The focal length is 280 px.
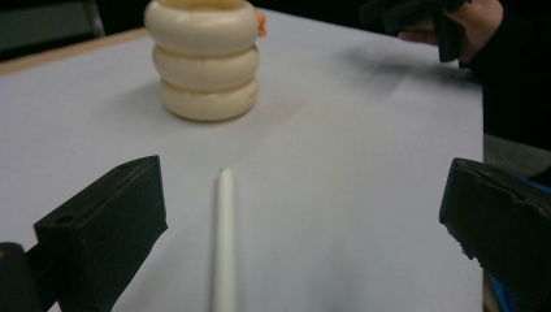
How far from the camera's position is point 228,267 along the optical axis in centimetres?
15.6

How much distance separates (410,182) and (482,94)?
0.826 feet

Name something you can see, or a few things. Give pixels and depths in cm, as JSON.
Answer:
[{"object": "stick", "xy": [225, 239], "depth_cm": 16.9}, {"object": "pot", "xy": [203, 59], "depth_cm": 24.1}]

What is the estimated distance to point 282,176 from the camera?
0.760ft

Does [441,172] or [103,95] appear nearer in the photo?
[441,172]

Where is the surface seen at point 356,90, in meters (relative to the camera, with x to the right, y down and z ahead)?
(0.105, -0.085, 0.364)

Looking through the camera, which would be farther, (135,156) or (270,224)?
(135,156)

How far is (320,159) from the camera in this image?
25.2 centimetres

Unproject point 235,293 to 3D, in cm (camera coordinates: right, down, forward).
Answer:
(-2.1, 7.2, 14.8)

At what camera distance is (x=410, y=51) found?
0.497 metres

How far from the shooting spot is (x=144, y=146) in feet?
0.819

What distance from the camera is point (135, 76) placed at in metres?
0.354

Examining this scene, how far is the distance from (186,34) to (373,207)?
7.84 inches

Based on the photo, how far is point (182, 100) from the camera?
0.265 metres

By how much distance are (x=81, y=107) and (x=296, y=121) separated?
8.88 inches

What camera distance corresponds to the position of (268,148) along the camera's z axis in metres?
0.258

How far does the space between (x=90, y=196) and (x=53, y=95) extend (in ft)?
1.054

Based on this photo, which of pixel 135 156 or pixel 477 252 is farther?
pixel 135 156
